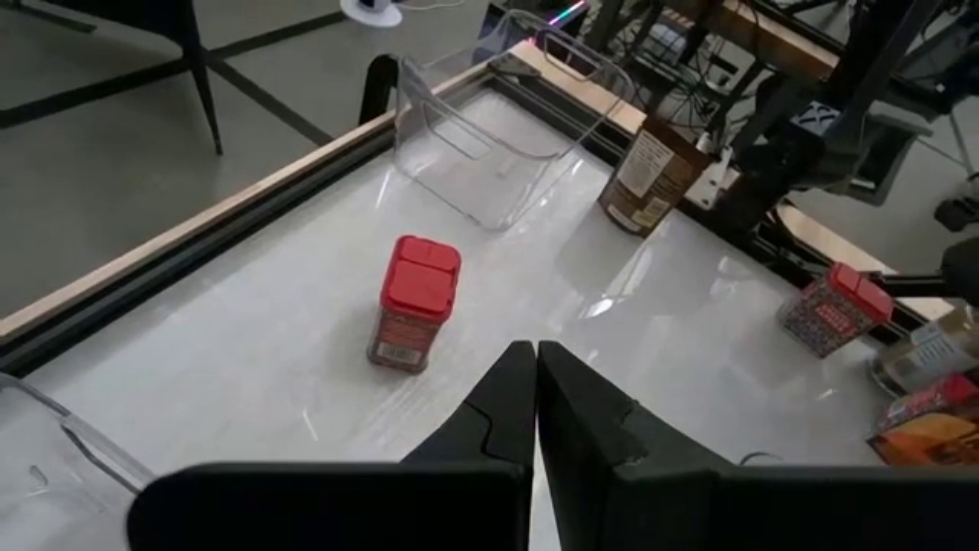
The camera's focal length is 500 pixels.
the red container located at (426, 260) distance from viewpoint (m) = 0.343
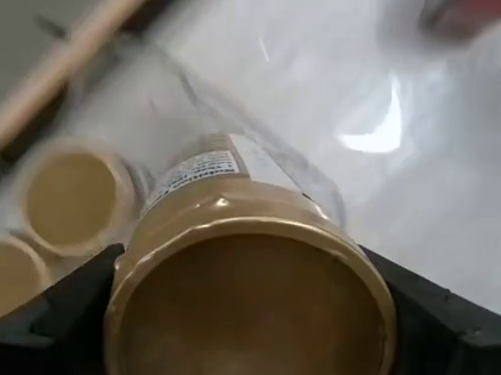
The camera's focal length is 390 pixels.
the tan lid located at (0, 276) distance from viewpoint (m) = 0.208
